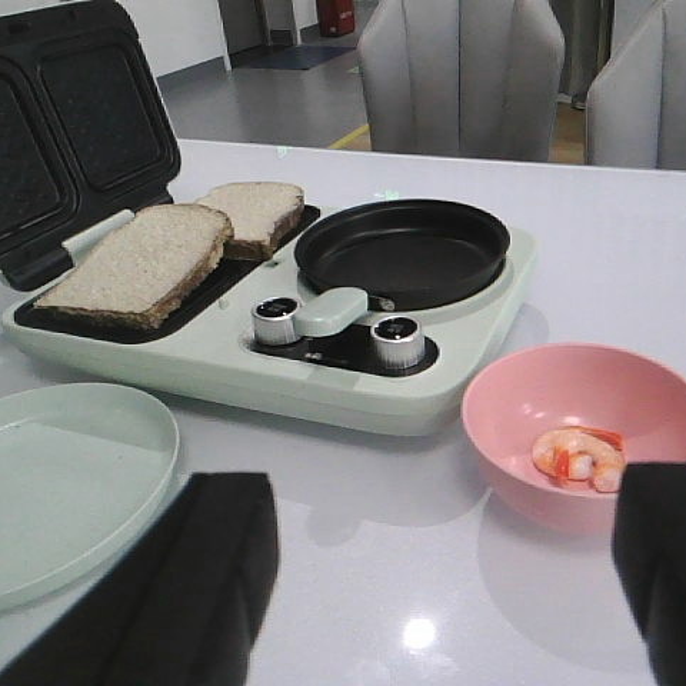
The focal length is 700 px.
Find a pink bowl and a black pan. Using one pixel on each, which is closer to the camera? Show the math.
Pink bowl: pixel (539, 389), depth ≈ 43.5 cm
Black pan: pixel (419, 253), depth ≈ 57.0 cm
Comparison: 43.5 < 57.0
Answer: pink bowl
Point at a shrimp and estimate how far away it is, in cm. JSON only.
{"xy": [570, 453], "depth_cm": 40.7}
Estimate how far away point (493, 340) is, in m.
0.461
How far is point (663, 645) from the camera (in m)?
0.084
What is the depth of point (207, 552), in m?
0.084
